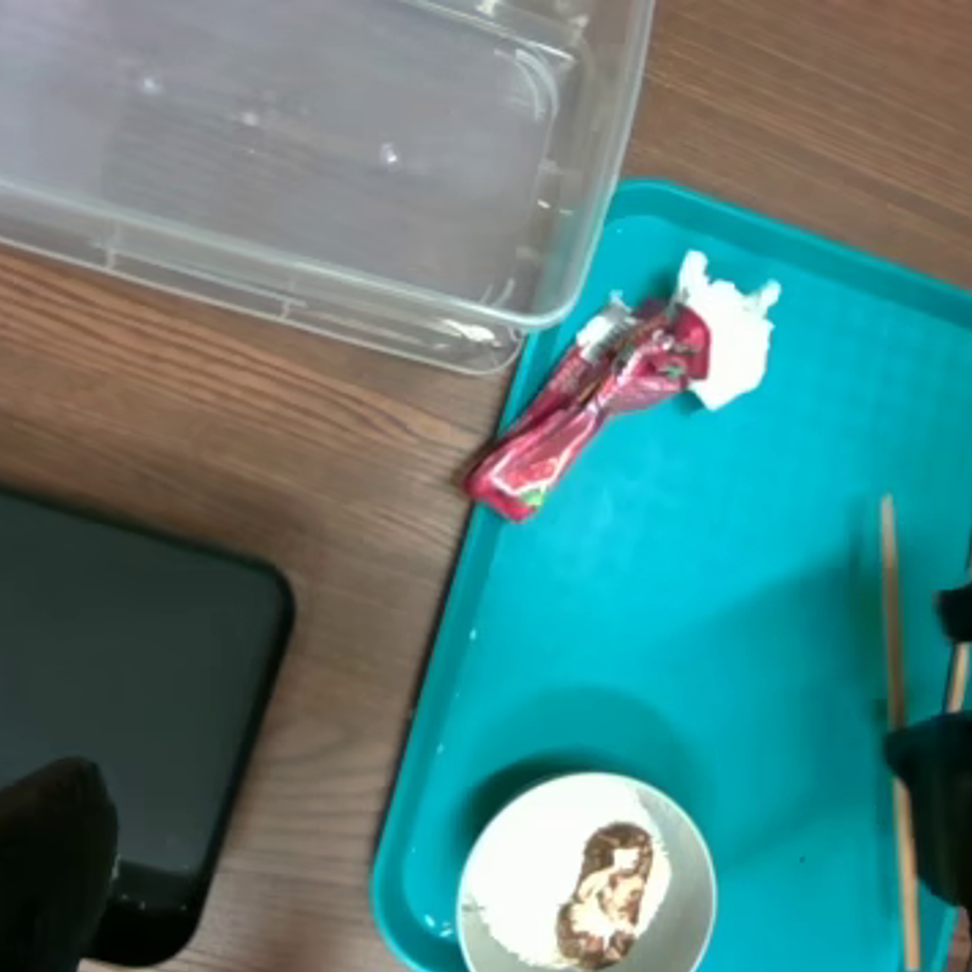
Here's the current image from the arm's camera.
Q: Left or right: which lateral move takes the gripper toward the tray seen at (662, 637)?
A: Right.
Q: With respect to the tray seen at (662, 637), does the bowl seen at (522, 864) appear down or up in the frame?
A: Down.
Q: Moving 23 cm along the pointing direction, do the gripper's fingertips undershoot the tray seen at (662, 637)? Return a boolean.
A: True
